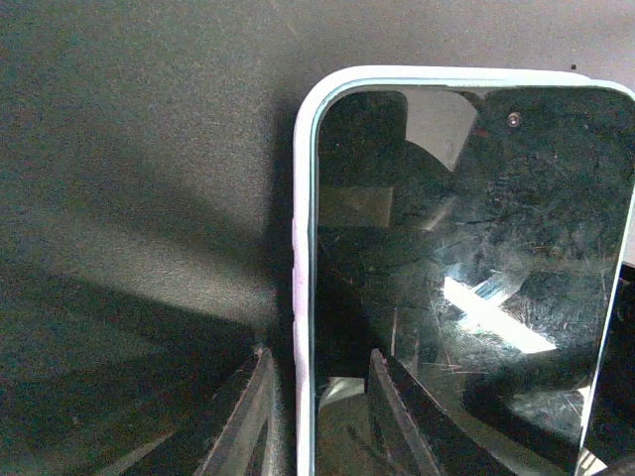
Straight-line distance, pixel (162, 86) to pixel (30, 408) (centimetres)? Answer in a sentence.
My estimate is 5.9 cm.
what is distance of pixel (322, 227) to the camera
Answer in centimetres. Tell me briefly.
9.5 cm from the camera.
What's the camera depth reading for pixel (568, 32) (centimetres)? Tell me briefly.
19.9 cm.
Is pixel (30, 408) located more distant from the camera compared to pixel (503, 229)?
no
Depth check: is pixel (590, 161) in front of pixel (162, 86) from the camera's point of view?
no
